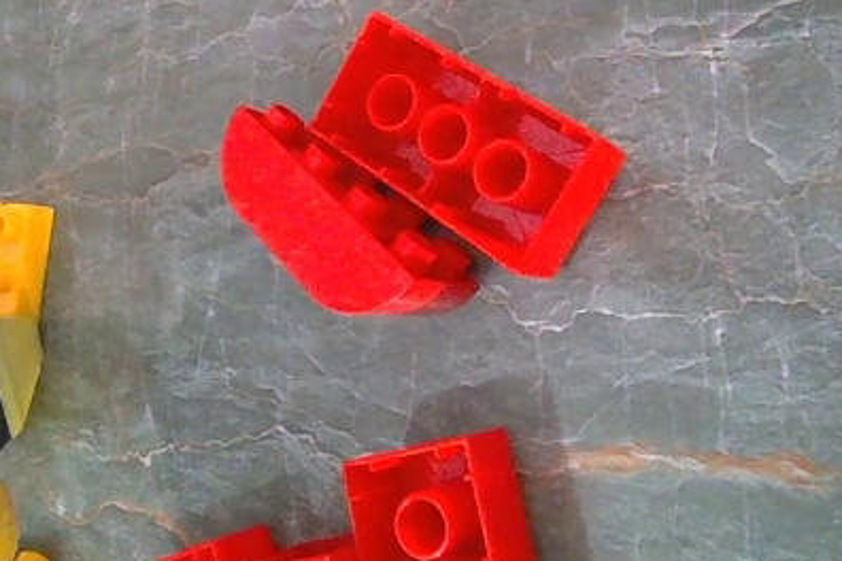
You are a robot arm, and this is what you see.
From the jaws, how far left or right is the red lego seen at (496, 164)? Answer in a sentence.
The lateral move that lines the hand up with the red lego seen at (496, 164) is 0.013m to the right.

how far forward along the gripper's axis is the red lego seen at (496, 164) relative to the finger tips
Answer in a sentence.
Measured along the approach axis, the fingertips are short of the red lego seen at (496, 164) by 0.091m.

